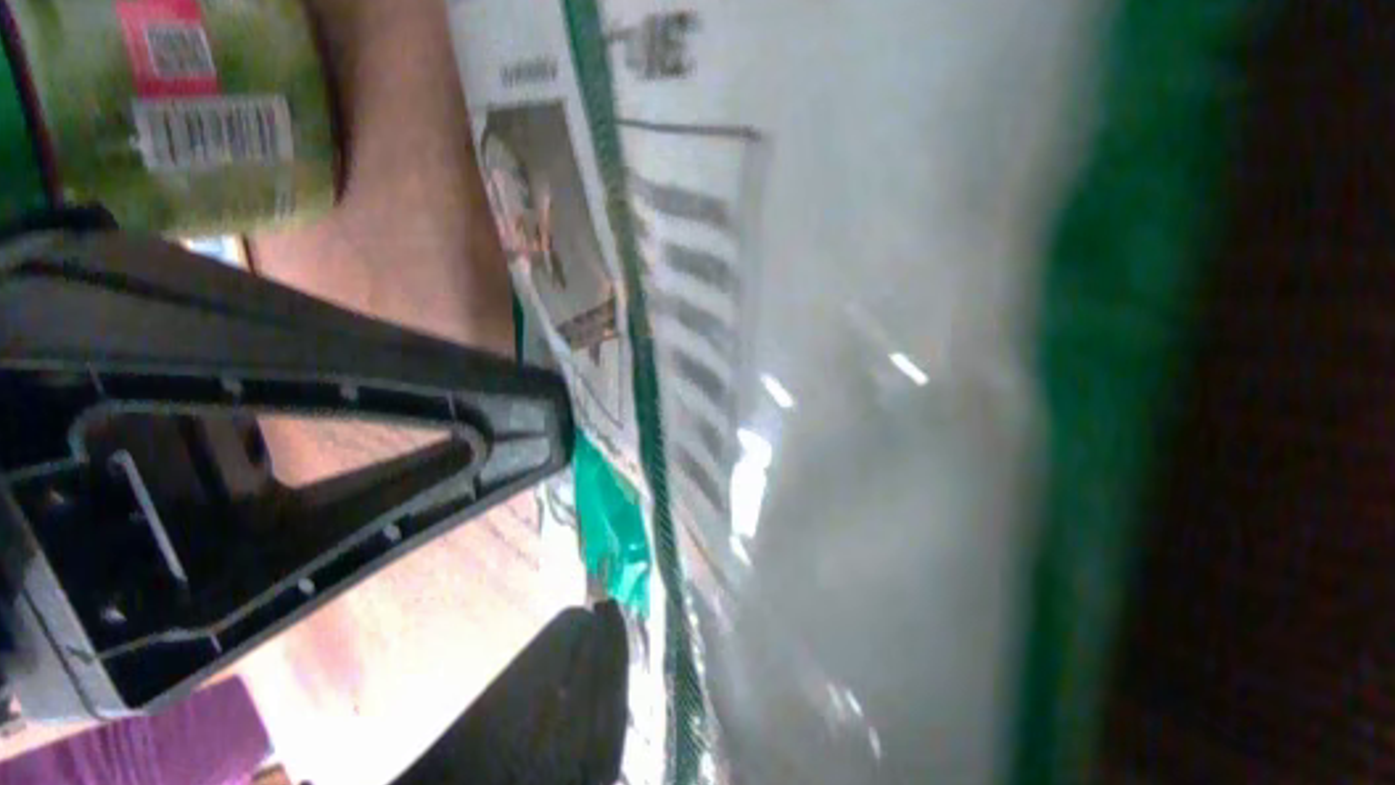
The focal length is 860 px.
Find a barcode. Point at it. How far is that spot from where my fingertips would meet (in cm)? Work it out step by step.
Where the fingertips would meet: pixel (730, 658), depth: about 9.5 cm
Barcode: pixel (225, 130), depth: about 19.6 cm
Ahead = object depth - fingertip depth = 19.6 - 9.5 = 10.1 cm
Right of the fingertips: about -11.7 cm
Down from the fingertips: about -8.4 cm
Straight-line distance = sqrt(ahead^2 + right^2 + down^2) = sqrt(10.1^2 + (-11.7)^2 + (-8.4)^2) = 17.6 cm
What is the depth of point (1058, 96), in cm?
6.8
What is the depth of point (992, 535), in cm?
7.9
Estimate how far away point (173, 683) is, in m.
0.13
